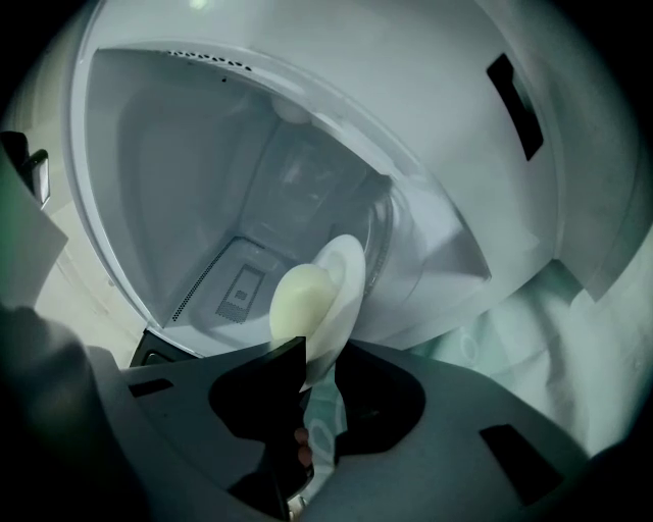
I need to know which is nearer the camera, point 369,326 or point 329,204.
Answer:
point 369,326
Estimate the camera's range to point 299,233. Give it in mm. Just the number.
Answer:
341
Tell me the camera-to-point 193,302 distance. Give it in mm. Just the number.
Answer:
204
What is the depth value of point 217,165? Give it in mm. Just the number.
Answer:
157
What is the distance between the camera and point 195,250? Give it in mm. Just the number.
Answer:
212
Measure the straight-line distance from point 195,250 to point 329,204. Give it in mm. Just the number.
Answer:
248
